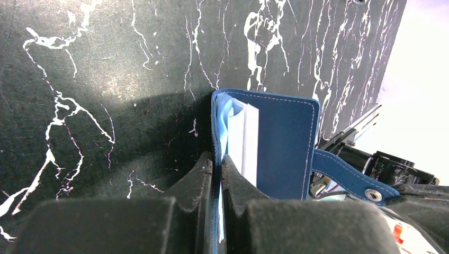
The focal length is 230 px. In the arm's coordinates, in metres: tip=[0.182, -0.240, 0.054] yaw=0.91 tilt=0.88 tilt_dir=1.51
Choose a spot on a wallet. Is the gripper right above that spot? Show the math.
Wallet: pixel (290, 159)
Where the gripper would land: (180, 136)
Error right in the picture ≈ 0.062 m
Error up in the picture ≈ -0.019 m
Picture right, in the arm's axes = (cos(yaw), sin(yaw)) = (cos(0.91), sin(0.91)) = (0.614, 0.790)
Picture up, in the arm's axes = (-sin(yaw), cos(yaw)) = (-0.790, 0.614)
Move = error right × picture right + error up × picture up = 0.062 × (0.614, 0.790) + (-0.019) × (-0.790, 0.614) = (0.053, 0.037) m
Target = tip + move = (0.182, -0.240) + (0.053, 0.037) = (0.235, -0.203) m
Distance to move = √(0.053² + 0.037²) = 0.065 m
Lined up (within 0.02 m)? 0.065 ≥ 0.02, so no
